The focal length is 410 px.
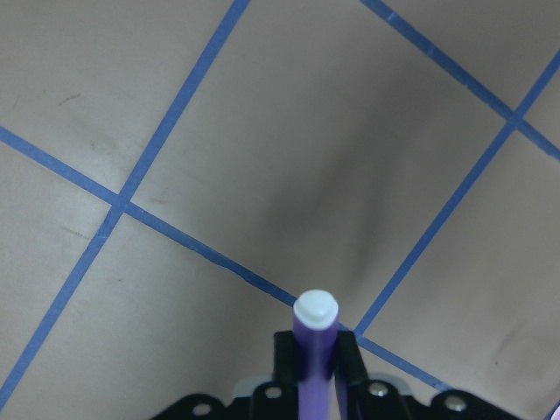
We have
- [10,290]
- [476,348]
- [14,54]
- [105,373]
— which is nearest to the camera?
[14,54]

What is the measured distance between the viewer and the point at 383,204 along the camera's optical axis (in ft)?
1.165

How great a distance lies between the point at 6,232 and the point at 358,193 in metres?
0.288

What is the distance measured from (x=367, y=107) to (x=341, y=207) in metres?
0.086

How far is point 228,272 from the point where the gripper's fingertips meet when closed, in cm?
20.1

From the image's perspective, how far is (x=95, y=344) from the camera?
35.2cm

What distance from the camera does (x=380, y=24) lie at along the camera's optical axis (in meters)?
0.321

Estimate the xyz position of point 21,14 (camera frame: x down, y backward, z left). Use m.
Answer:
(-0.142, -0.289, 0.187)

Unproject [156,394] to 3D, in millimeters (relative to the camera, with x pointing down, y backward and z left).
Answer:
(167, -370, 115)

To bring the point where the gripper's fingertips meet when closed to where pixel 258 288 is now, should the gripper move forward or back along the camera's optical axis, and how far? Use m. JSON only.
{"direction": "forward", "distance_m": 0.198}

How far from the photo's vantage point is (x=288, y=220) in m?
0.348

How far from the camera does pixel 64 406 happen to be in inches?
14.24

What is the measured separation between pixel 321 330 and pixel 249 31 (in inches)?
9.82

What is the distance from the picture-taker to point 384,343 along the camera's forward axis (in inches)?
15.22

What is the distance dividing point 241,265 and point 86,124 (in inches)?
6.58

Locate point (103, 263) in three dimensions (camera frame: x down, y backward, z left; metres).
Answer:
(0.043, -0.337, 0.148)

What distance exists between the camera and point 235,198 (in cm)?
33.8

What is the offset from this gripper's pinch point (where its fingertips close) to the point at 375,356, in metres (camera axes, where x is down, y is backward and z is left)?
(0.081, -0.229, -0.077)

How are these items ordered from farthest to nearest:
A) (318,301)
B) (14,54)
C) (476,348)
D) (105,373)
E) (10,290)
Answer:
(476,348) → (105,373) → (10,290) → (14,54) → (318,301)

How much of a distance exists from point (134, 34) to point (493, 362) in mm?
442

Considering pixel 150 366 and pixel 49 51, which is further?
pixel 150 366

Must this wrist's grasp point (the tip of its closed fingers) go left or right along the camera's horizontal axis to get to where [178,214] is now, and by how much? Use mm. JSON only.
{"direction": "left", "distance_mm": 98}

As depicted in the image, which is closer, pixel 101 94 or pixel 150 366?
pixel 101 94

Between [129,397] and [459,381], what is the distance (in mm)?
319

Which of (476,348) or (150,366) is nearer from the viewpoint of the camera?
(150,366)

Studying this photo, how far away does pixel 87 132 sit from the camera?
0.313 m

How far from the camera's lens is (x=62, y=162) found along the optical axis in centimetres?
31.5
